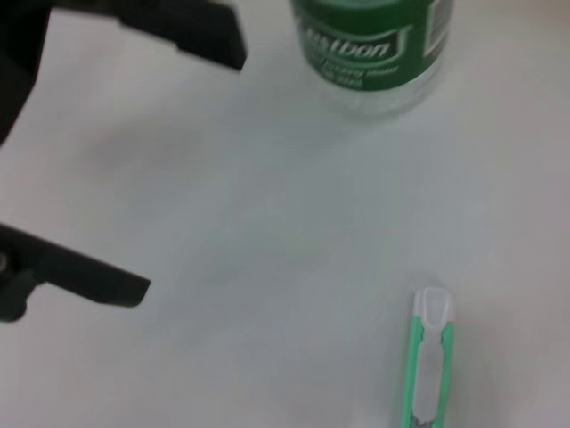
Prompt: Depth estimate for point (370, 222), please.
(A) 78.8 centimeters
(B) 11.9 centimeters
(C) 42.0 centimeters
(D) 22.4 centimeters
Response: D

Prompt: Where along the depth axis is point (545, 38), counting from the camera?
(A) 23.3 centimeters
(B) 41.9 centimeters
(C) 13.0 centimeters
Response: A

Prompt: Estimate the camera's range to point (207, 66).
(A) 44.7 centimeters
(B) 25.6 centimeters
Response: B

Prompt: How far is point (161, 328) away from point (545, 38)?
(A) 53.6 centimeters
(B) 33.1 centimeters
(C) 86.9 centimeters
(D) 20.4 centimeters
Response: D

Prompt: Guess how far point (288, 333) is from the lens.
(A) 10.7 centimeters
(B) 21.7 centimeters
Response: B

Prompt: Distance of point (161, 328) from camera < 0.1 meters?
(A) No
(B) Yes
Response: A

